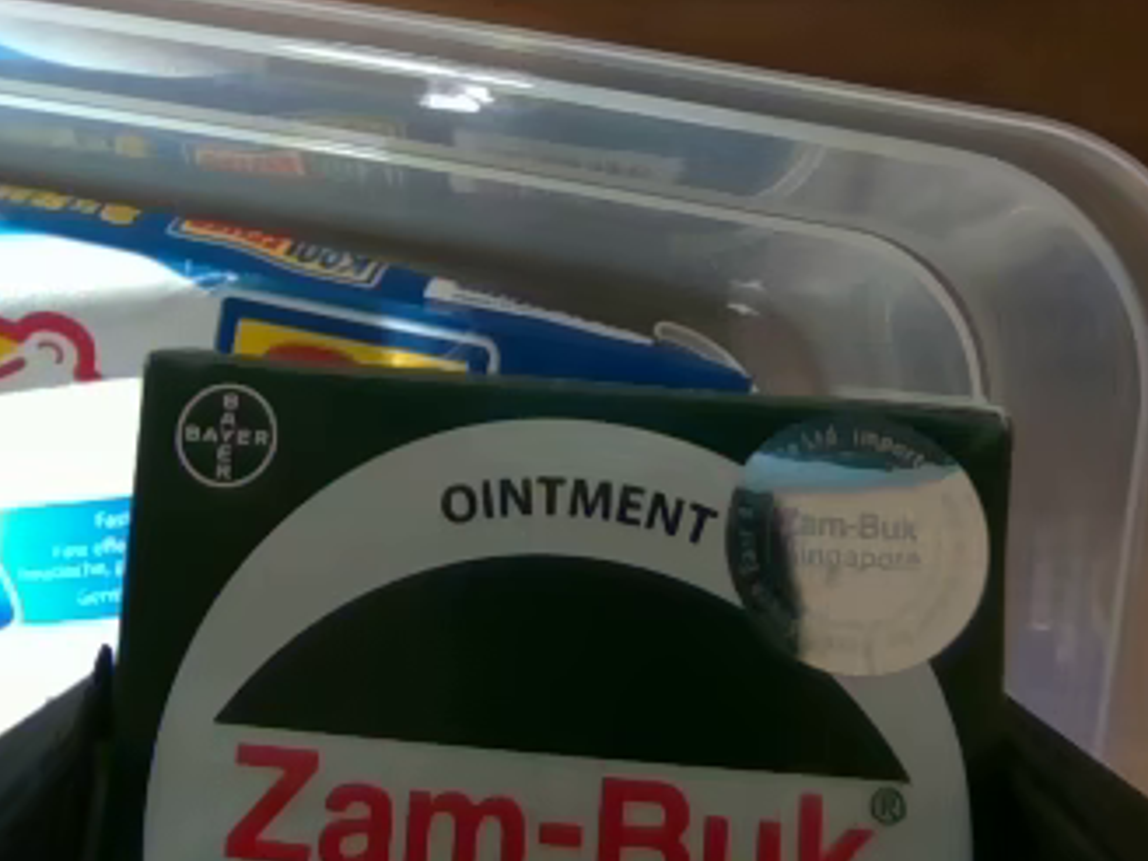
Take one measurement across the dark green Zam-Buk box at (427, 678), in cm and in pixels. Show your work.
Actual span ≈ 6.0 cm
Endpoints: (115, 666), (1000, 700)
Apparent span = √((1000 - 115)² + (700 - 666)²) = 886 px
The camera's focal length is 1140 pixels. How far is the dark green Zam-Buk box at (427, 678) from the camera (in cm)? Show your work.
Depth = focal length × actual span / apparent span = 1140 × 6.0 / 886 = 7.7 cm
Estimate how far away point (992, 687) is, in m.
0.076
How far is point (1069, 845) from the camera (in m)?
0.071
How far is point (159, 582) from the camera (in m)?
0.078
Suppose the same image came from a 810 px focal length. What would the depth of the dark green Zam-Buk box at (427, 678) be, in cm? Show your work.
Depth = focal length × actual span / apparent span = 810 × 6.0 / 886 = 5.5 cm
